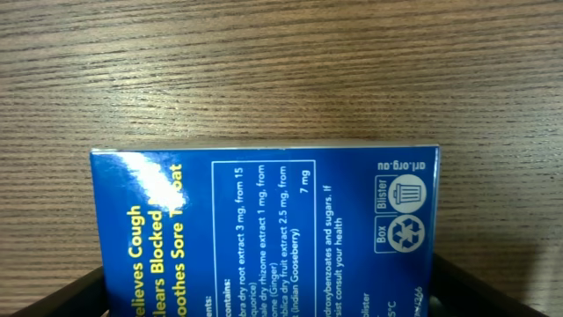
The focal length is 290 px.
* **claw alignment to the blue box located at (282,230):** right: 0.001 meters and up: 0.028 meters
